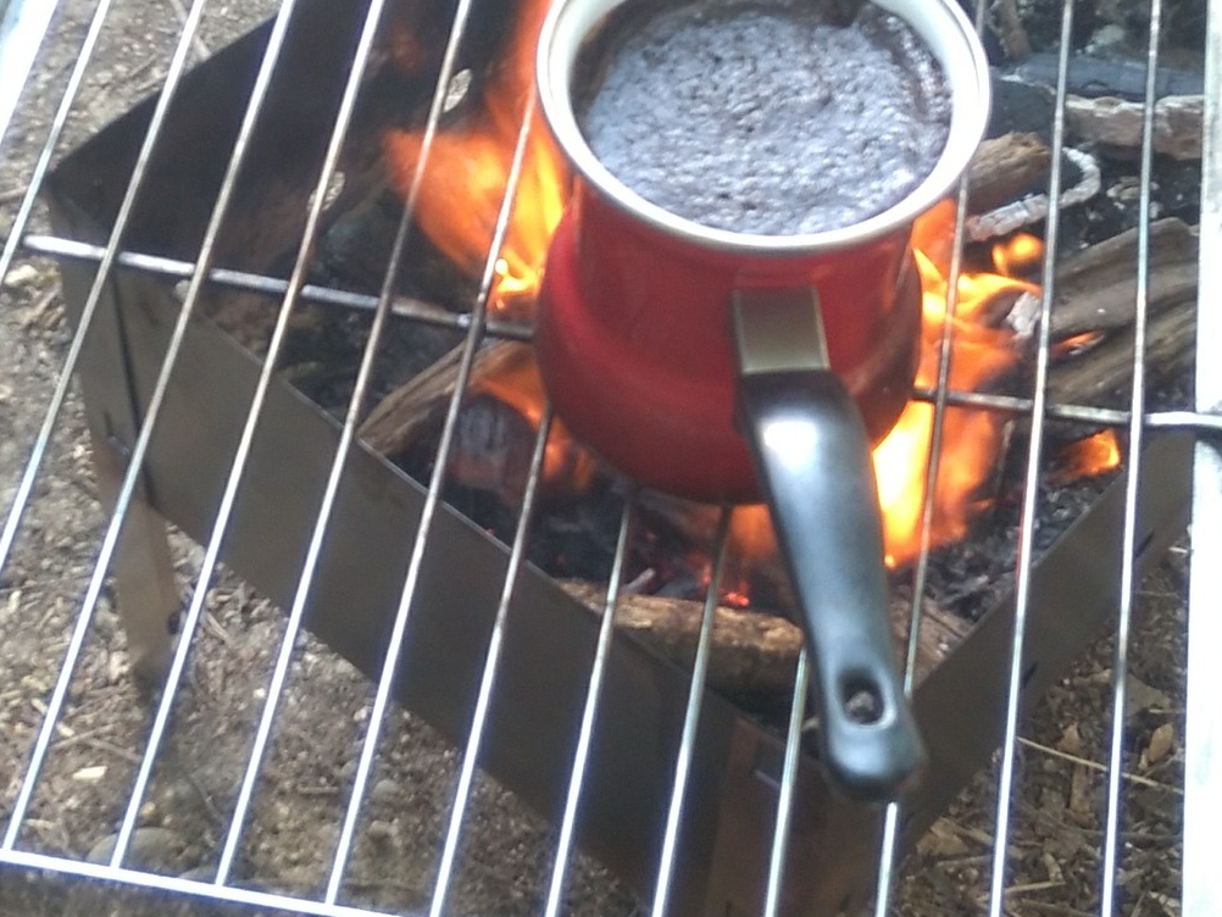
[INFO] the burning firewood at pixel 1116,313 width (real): 4.3 centimetres
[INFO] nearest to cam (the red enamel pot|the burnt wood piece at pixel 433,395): the red enamel pot
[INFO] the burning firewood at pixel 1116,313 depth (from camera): 79.0 centimetres
